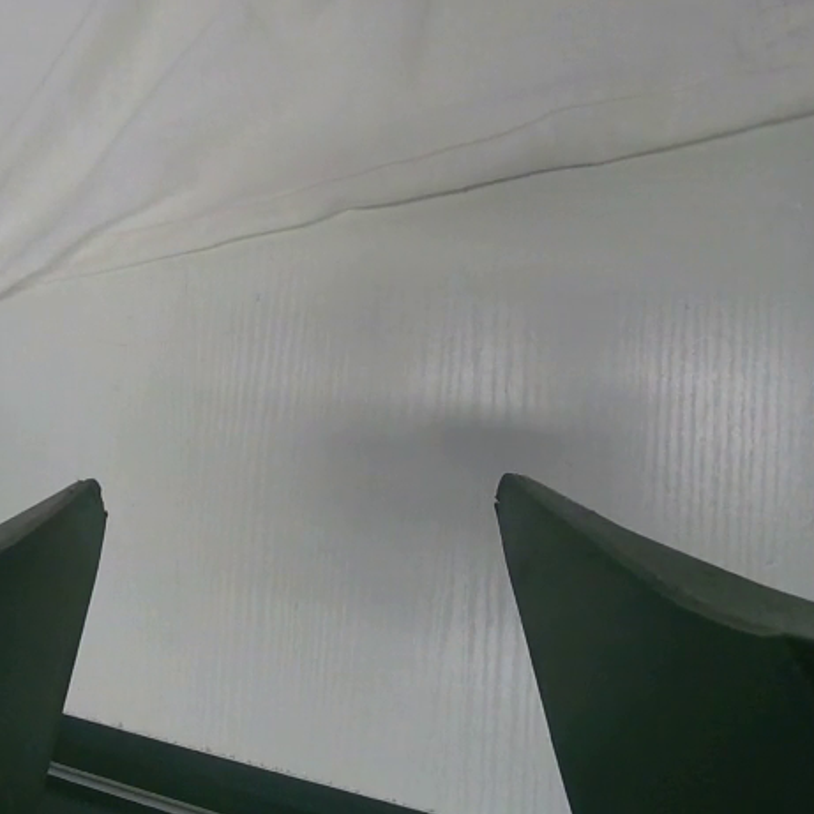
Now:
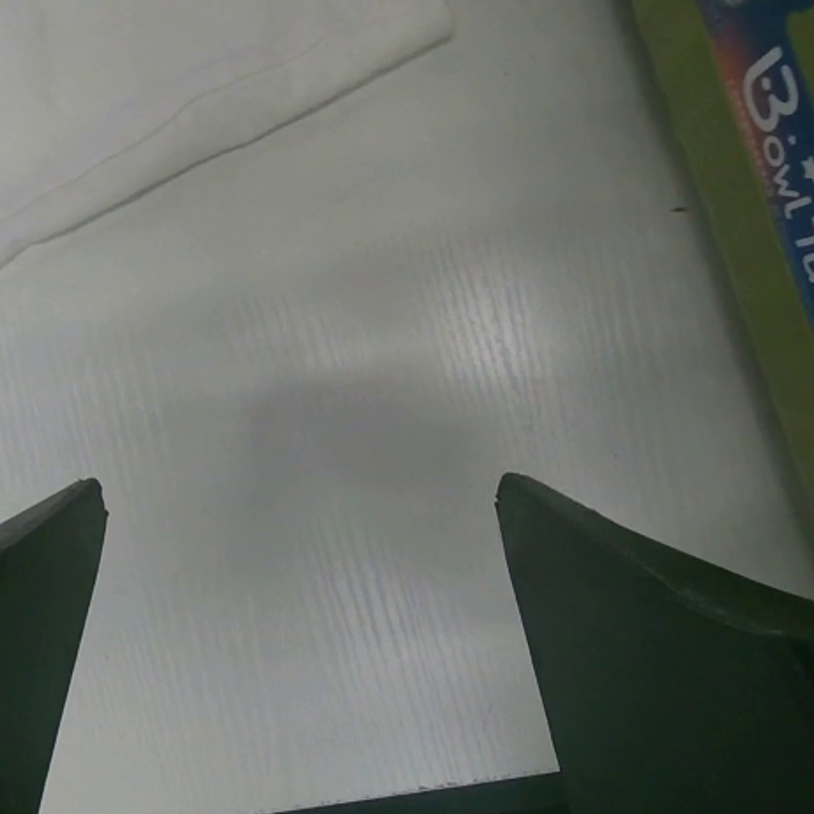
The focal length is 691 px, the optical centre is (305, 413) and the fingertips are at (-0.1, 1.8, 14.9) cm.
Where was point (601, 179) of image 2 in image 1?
out of view
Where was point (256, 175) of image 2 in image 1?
[597, 197]
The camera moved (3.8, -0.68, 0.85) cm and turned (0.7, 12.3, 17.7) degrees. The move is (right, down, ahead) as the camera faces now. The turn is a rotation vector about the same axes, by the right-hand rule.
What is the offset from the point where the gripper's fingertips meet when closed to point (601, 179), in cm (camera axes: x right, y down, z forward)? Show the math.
In image 1: out of view, so can't triangulate
Depth ≈ 22.2 cm
Right of the camera = (x - centre x) · depth / focal length = (601 - 305) · 22.2 / 691 = 9.5 cm
Down from the camera = (y - centre y) · depth / focal length = (179 - 413) · 22.2 / 691 = -7.5 cm
Offset = (right, down, depth) - fingertips = (9.5, -7.5, 22.2) - (-0.1, 1.8, 14.9) = (9.6, -9.3, 7.3) cm
Is that point where the fingertips would close? no
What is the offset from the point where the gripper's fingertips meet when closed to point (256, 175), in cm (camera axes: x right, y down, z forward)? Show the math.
In image 1: (597, 197)
Lens distortion: small
Corrected for the turn = (597, 197) rotated by (-0.7, -12.3, -17.7) degrees = (364, 165)
Shift in x = 364 - 256 = 108 px
Pixels from centre = 364 - 305 = 59 px
Depth = (focal length · move right - pixels from centre · move ahead) / shift = (691 · 3.8 - 59 · 0.85) / 108 = (2625.8 - 50.15) / 108 = 2575.65 / 108 = 23.8 cm
Right of the camera = (x - centre x) · depth / focal length = (256 - 305) · 23.8 / 691 = -1.7 cm
Down from the camera = (y - centre y) · depth / focal length = (175 - 413) · 23.8 / 691 = -8.2 cm
Offset = (right, down, depth) - fingertips = (-1.7, -8.2, 23.8) - (-0.1, 1.8, 14.9) = (-1.6, -10.0, 8.9) cm
Is that point where the fingertips would close? no
